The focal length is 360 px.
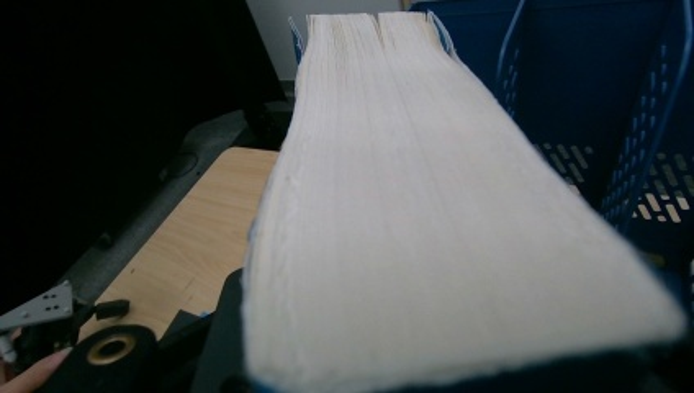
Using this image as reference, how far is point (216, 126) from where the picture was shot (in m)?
1.967

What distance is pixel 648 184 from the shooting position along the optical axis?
31.0 cm

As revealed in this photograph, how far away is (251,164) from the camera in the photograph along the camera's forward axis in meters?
0.669

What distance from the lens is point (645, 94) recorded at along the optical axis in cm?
23.6

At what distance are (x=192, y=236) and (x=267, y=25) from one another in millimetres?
1393

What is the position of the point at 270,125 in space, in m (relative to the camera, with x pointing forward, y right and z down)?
(1.781, -0.375, -0.356)

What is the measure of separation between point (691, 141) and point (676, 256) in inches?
5.68

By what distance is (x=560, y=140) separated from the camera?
315 millimetres

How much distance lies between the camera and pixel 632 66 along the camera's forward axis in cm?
24.6

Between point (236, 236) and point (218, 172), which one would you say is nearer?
point (236, 236)

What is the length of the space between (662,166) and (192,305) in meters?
0.546

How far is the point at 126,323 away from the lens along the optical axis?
50.7 centimetres

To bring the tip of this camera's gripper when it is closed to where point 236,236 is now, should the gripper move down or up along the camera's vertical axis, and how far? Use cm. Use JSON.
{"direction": "down", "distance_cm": 5.6}

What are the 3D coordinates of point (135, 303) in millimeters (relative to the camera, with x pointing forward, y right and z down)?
(526, -314, 160)

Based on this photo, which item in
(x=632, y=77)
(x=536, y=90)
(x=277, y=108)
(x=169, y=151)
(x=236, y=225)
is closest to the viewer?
(x=632, y=77)

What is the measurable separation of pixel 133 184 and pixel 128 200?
7.6cm

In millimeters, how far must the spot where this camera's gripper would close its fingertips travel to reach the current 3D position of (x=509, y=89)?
196

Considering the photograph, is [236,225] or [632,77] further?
[236,225]

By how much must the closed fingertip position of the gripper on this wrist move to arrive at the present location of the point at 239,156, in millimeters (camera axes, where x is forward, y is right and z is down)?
(586, -217, -85)

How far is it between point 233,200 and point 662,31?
56.7 centimetres

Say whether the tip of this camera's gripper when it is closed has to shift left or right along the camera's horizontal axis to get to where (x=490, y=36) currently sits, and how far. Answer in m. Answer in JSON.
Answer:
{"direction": "right", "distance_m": 0.104}

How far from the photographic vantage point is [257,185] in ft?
2.042

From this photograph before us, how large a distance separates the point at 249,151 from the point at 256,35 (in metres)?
0.994

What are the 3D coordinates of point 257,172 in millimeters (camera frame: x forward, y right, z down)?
(645, -160, -43)

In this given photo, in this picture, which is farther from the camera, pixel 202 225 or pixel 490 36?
pixel 202 225

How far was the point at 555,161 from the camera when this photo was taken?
33.4 cm

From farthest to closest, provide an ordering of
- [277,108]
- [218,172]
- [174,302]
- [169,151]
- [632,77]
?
[277,108] → [169,151] → [218,172] → [174,302] → [632,77]
